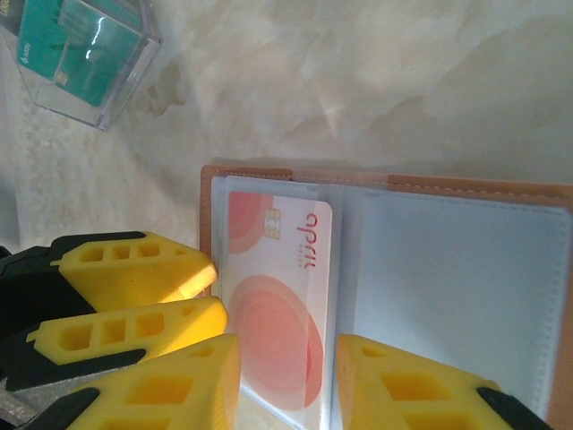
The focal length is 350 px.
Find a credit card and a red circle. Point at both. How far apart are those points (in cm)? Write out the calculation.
Credit card: pixel (275, 268), depth ~ 13.4 cm
Red circle: pixel (273, 324), depth ~ 13.7 cm
Offset across the image ~ 2.2 cm
Depth offset = 13.7 - 13.4 = 0.3 cm
Straight-line distance = sqrt(offset across the image**2 + depth offset**2) = sqrt(2.2**2 + 0.3**2) = 2.2 cm
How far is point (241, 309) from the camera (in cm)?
15.2
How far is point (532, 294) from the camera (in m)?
0.09
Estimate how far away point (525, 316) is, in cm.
8.8
